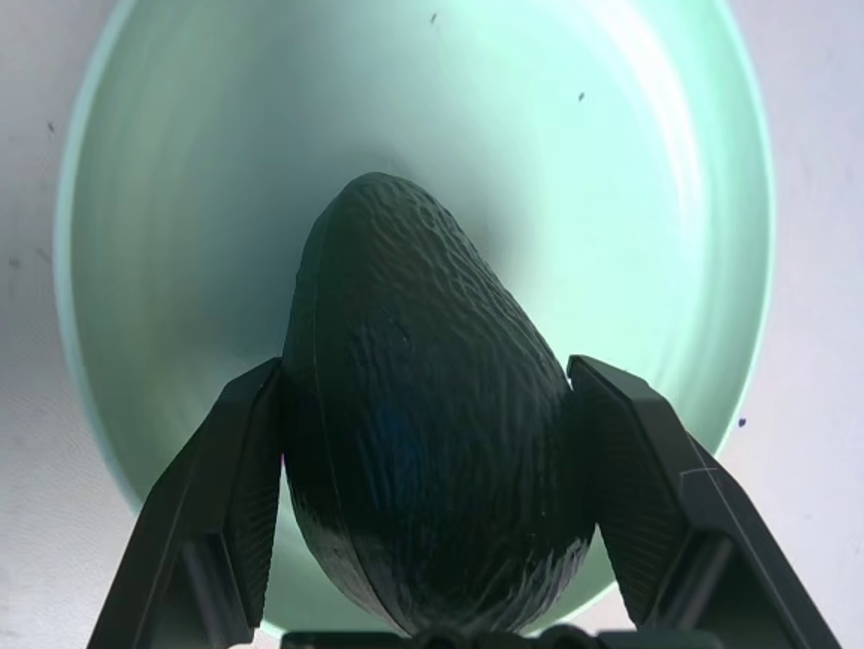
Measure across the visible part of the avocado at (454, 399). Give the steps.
Actual span: about 4.9 cm
Endpoints: (284, 427), (567, 381)
Span in the image = sqrt((567 - 284)^2 + (427 - 381)^2) = 287 px
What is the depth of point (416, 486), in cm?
8.8
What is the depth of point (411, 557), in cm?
8.8
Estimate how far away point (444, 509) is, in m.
0.087
